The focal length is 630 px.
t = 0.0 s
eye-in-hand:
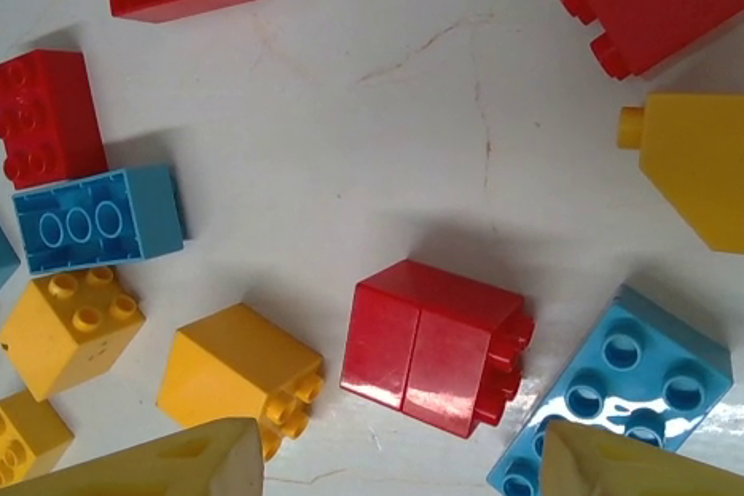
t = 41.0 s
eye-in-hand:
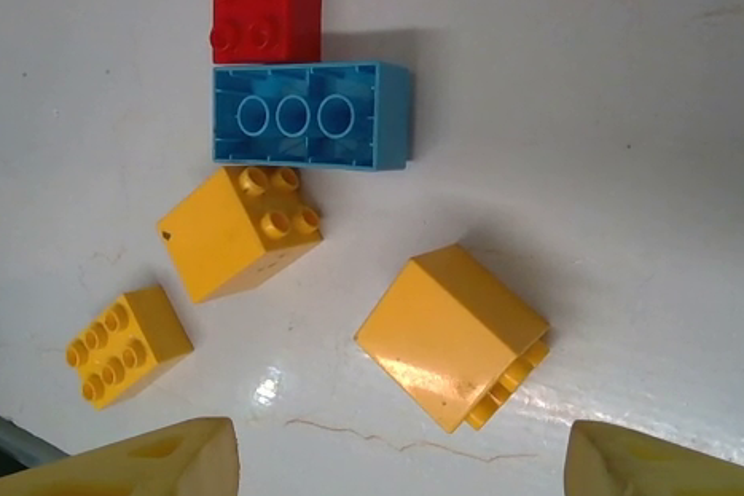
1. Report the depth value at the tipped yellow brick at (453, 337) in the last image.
16.4 centimeters
